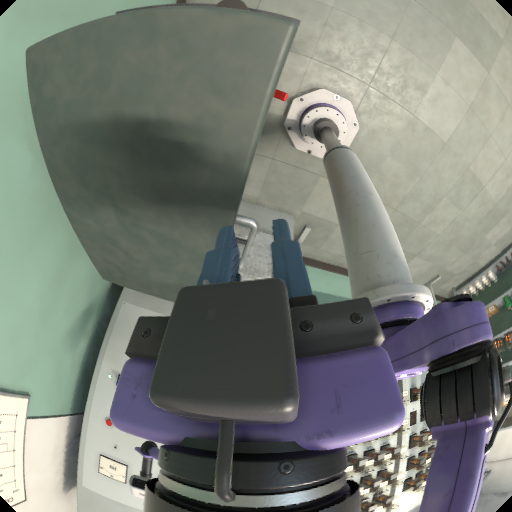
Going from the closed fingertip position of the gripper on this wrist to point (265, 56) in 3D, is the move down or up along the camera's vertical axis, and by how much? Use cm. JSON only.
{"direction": "up", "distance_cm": 18.2}

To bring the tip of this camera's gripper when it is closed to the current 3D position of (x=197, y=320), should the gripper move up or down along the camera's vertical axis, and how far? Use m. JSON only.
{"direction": "down", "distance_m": 0.029}

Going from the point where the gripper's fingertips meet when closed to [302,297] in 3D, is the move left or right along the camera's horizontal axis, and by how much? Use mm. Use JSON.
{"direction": "right", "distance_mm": 20}

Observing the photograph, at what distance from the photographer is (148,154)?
0.243 metres

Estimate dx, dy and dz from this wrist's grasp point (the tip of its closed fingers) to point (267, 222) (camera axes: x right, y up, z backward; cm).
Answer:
(7.1, 19.4, -113.6)

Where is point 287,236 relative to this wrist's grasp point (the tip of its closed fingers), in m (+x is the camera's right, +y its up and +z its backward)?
(0.020, -0.001, 0.029)

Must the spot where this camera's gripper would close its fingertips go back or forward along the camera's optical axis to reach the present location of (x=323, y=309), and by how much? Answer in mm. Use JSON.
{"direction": "back", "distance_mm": 87}

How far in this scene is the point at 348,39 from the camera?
508 millimetres

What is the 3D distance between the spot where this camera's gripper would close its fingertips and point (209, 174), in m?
0.158

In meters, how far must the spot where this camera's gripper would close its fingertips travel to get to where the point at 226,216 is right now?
0.180

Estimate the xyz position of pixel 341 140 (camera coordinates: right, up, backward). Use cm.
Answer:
(40.7, 54.9, -84.6)

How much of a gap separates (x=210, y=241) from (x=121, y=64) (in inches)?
12.62

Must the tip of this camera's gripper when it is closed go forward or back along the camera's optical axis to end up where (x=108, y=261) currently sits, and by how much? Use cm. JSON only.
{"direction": "forward", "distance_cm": 33.9}

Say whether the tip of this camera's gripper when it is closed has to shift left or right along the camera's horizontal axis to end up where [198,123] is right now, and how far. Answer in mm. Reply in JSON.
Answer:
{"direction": "left", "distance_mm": 67}

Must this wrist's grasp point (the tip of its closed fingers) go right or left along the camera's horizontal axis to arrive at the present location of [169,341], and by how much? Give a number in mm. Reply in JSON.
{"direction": "left", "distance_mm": 20}

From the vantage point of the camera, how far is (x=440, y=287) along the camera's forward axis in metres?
1.885

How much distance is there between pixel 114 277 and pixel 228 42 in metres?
0.678

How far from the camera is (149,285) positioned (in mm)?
572

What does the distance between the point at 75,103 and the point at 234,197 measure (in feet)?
0.962

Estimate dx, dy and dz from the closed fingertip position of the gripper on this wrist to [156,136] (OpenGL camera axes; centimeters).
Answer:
(-12.8, 14.1, -6.4)
